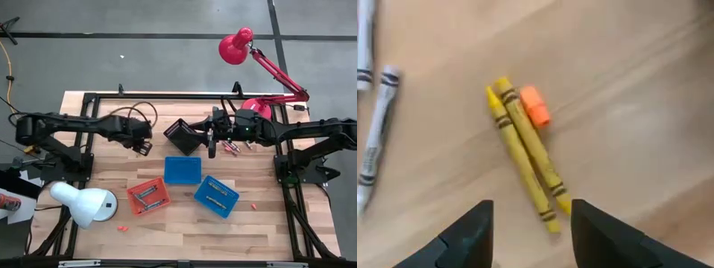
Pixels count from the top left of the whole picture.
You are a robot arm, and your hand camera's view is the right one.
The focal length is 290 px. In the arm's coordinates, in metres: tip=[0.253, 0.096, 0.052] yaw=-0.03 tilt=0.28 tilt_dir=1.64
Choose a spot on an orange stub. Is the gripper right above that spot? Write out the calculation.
Orange stub: pixel (535, 106)
Where the gripper would land: (528, 188)
Offset right in the picture ≈ 0.005 m
Offset up in the picture ≈ 0.048 m
Picture right, in the arm's axes = (cos(yaw), sin(yaw)) = (cos(-0.03), sin(-0.03)) = (1.000, -0.030)
Picture up, in the arm's axes = (-sin(yaw), cos(yaw)) = (0.030, 1.000)
Move = offset right * picture right + offset up * picture up = 0.005 * (1.000, -0.030) + 0.048 * (0.030, 1.000) = (0.006, 0.048) m
New position = tip + move = (0.253, 0.096) + (0.006, 0.048) = (0.259, 0.144) m
Distance to move = sqrt(0.006^2 + 0.048^2) = 0.048 m
Lined up (within 0.02 m)? 0.048 >= 0.02, so no
